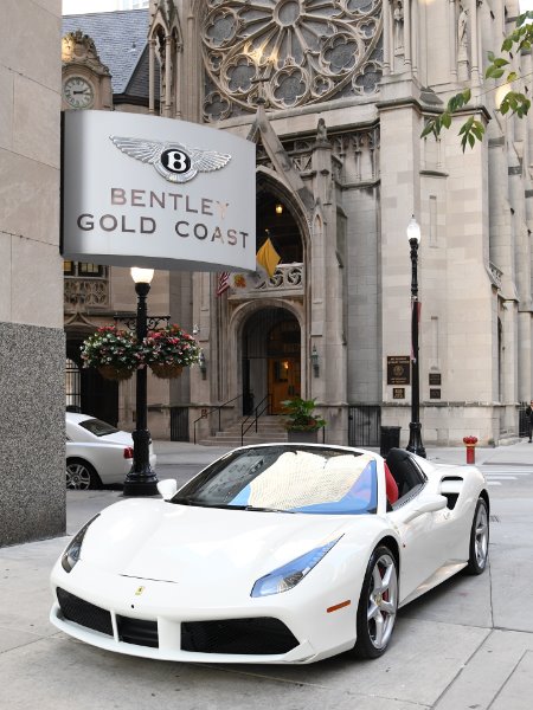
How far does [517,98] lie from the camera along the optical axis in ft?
20.0

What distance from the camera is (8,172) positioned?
28.2ft

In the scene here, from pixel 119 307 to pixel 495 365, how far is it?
567 inches

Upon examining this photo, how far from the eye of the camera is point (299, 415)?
23.2m

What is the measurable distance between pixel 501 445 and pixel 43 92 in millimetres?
22632

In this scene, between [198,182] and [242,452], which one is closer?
[242,452]

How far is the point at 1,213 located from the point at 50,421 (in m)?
2.27

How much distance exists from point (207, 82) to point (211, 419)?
13890 millimetres

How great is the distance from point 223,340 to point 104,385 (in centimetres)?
573

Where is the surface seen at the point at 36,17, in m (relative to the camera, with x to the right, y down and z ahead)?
(-2.52, -3.70, 9.03)

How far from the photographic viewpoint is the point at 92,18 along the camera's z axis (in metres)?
41.5

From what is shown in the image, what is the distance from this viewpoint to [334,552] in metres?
4.77

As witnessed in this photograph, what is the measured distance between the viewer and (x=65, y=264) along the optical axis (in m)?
32.0

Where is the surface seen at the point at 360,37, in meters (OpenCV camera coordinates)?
(3.48, -11.75, 30.48)

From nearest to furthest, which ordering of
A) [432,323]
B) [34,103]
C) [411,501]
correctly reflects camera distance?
[411,501] → [34,103] → [432,323]

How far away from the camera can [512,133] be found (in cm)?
3691

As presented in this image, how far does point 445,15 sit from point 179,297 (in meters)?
14.0

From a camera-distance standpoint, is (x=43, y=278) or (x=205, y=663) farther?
(x=43, y=278)

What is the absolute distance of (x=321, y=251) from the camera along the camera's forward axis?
91.1ft

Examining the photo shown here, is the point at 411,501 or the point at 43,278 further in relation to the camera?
the point at 43,278

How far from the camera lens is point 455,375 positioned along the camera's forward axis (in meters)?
27.5

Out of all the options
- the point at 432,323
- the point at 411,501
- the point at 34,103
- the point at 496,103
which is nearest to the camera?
the point at 411,501

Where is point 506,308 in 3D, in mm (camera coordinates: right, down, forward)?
(9321, -1818, 32062)
